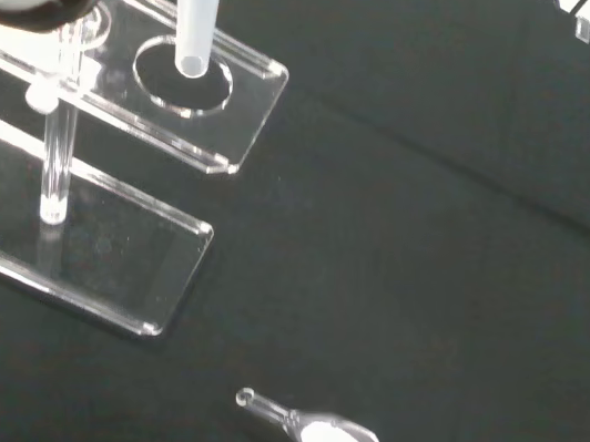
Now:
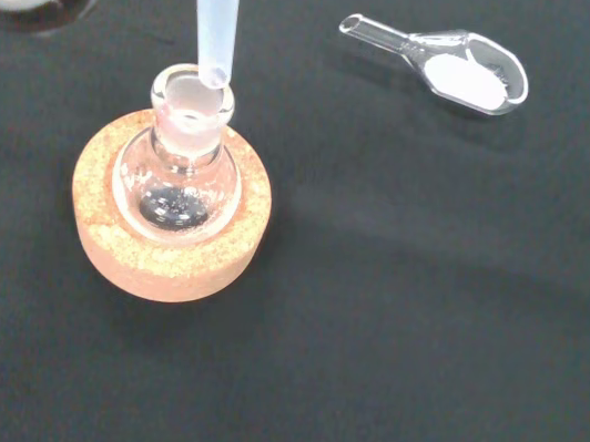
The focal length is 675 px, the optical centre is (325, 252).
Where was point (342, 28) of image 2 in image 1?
[238, 400]
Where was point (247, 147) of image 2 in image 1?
out of view
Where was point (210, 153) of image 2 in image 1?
out of view
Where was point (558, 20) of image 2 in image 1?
[426, 388]
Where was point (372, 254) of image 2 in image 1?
out of view
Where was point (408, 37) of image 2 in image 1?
[290, 411]
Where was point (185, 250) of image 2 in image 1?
out of view
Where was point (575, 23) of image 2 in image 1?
[439, 392]
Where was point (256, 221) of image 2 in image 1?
out of view
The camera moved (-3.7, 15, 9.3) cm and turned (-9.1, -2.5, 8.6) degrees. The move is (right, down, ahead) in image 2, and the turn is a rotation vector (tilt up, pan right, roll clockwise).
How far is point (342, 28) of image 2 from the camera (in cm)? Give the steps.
Same point in image 1: (238, 400)
Lens distortion: small
Without the rotation = (238, 400) rotated by (9.1, 2.5, -8.6) degrees = (284, 299)
Parallax in y = 299 - 28 = 271 px
Pixels from centre = 299 - 252 = 47 px
Depth = (focal length * move down - pixels from centre * move ahead) / parallax = (675 * 15 - 47 * 9.3) / 271 = (10125 - 437.1) / 271 = 9687.9 / 271 = 35.7 cm
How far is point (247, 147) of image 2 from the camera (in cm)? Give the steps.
Same point in image 1: out of view, so can't triangulate
Depth by eye ≈ 29.1 cm
